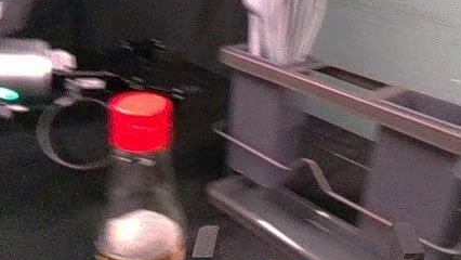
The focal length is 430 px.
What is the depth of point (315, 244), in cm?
38.4
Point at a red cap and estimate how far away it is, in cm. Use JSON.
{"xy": [141, 117], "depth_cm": 21.1}
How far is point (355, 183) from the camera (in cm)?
50.7
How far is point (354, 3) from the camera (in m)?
0.922
